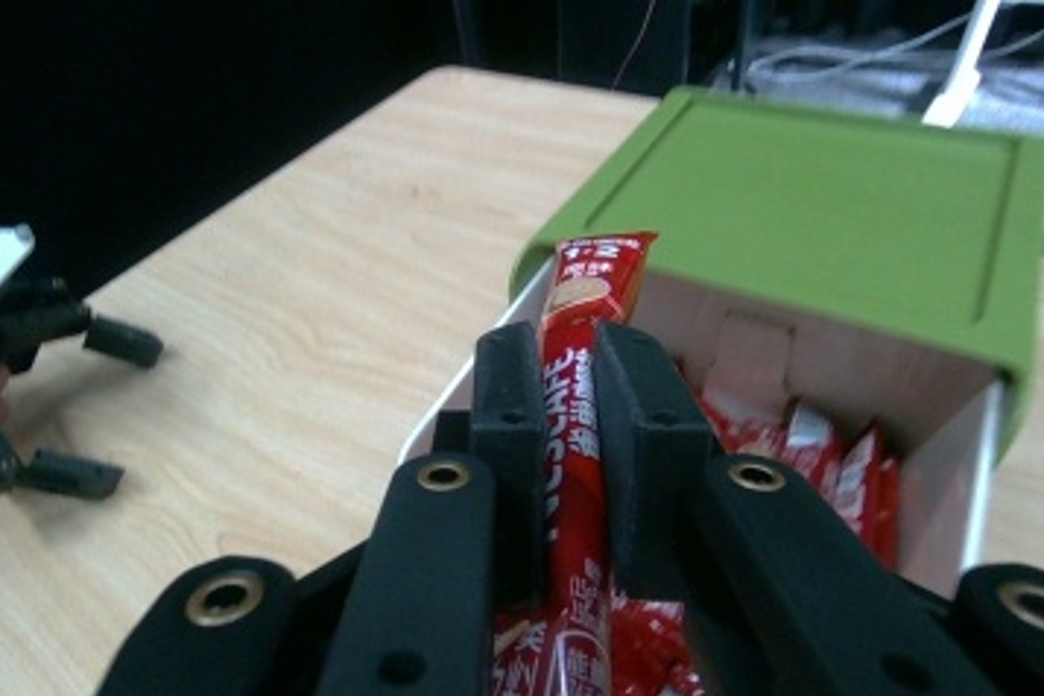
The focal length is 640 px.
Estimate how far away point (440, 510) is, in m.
0.065
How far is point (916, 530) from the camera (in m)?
0.182
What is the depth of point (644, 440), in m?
0.074
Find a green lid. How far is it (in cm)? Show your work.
Pixel: (855, 217)
Edges: (604, 164), (1036, 291)
Span in the image = √((1036 − 604)² + (291 − 164)²) = 450 px
Actual span ≈ 13.8 cm
Distance from the camera = focal length × actual span / span in the image = 640 × 13.8 / 450 = 19.6 cm
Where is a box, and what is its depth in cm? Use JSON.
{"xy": [846, 261], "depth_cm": 19.0}
